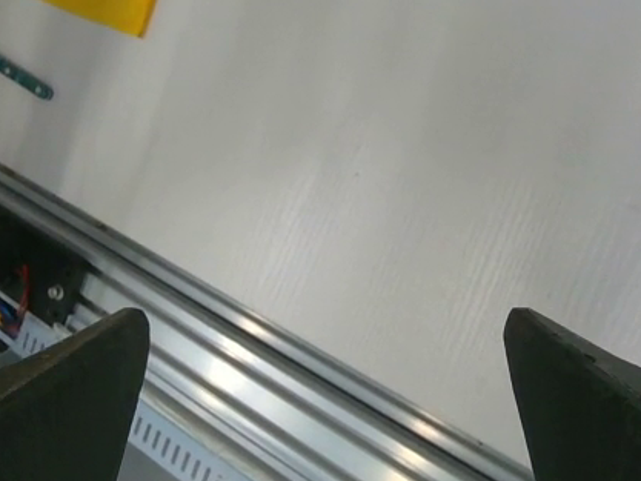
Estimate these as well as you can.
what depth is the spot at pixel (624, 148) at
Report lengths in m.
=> 0.343 m
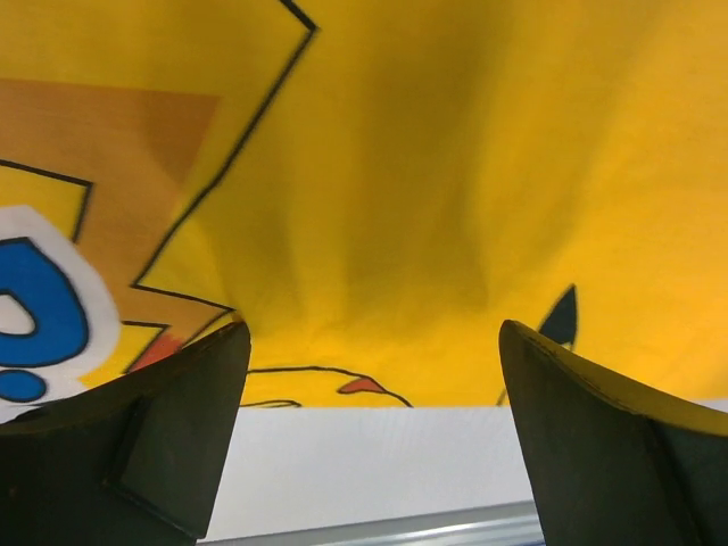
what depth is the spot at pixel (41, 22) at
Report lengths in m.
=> 0.083 m
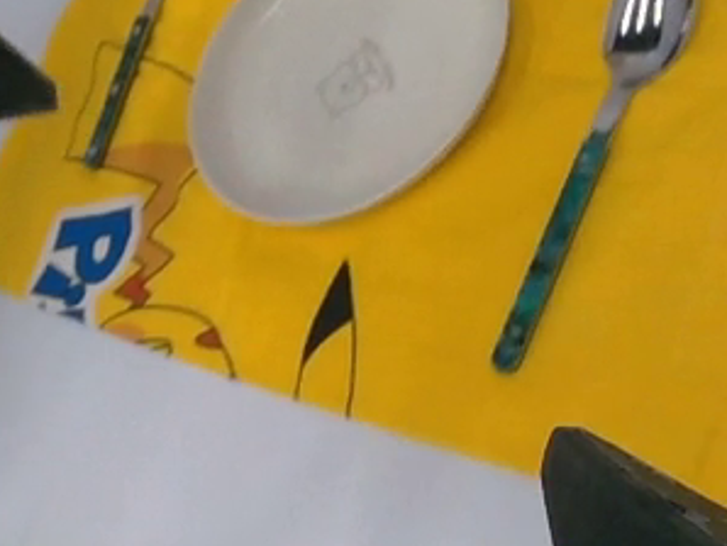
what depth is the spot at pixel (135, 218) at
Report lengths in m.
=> 0.601 m
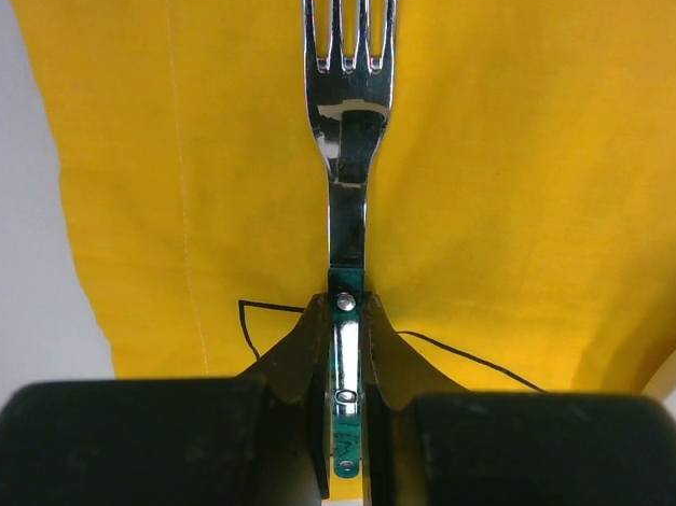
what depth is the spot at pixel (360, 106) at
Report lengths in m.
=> 0.110 m
